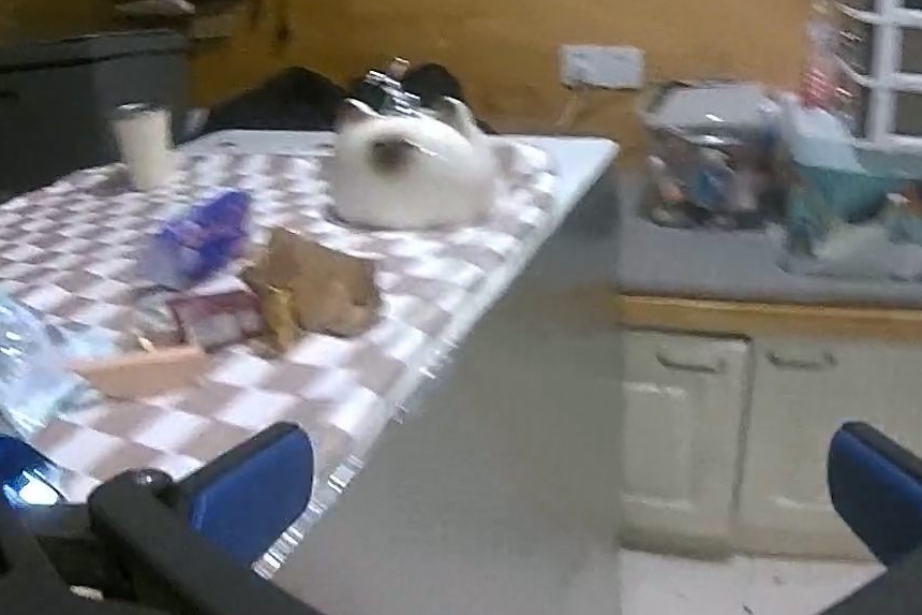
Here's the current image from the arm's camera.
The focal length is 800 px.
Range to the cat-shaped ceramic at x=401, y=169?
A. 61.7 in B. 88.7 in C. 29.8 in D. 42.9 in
C
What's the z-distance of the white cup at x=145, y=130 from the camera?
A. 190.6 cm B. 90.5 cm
B
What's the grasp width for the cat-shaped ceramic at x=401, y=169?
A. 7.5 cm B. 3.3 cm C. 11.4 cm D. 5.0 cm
C
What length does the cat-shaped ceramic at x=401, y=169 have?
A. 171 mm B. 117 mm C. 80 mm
A
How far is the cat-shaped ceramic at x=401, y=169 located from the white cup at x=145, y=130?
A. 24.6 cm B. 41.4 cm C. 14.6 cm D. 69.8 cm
B
